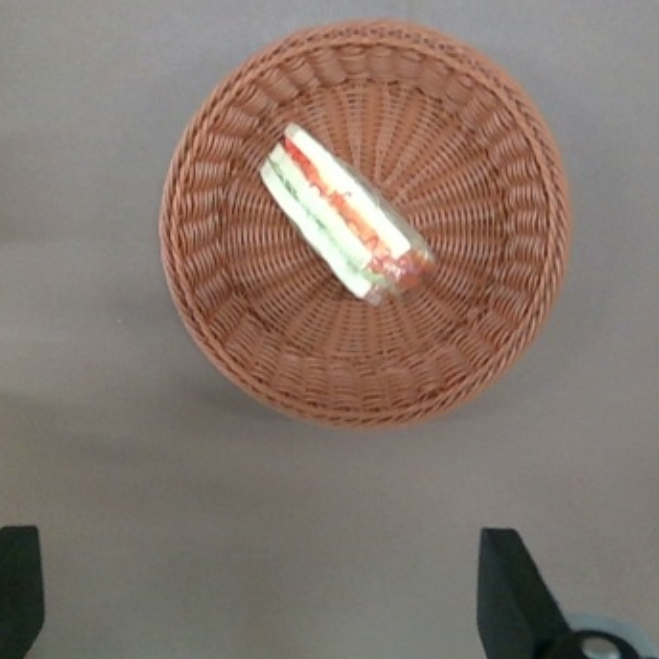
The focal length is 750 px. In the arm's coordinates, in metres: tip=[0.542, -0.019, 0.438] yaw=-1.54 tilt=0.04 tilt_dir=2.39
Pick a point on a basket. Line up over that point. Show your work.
Basket: at (403, 100)
Going straight down, the gripper lands at: (317, 263)
Error right in the image: about 0.065 m
Error up in the image: about 0.123 m
Image right, in the arm's axes = (cos(yaw), sin(yaw)) = (cos(-1.54), sin(-1.54)) = (0.031, -1.000)
Image up, in the arm's axes = (-sin(yaw), cos(yaw)) = (1.000, 0.031)
Move = error right * image right + error up * image up = 0.065 * (0.031, -1.000) + 0.123 * (1.000, 0.031) = (0.125, -0.061) m
Target = tip + move = (0.542, -0.019) + (0.125, -0.061) = (0.667, -0.080) m
Distance to move = sqrt(0.125^2 + (-0.061)^2) = 0.139 m
Lined up before the move (within 0.02 m)? 0.139 >= 0.02, so no
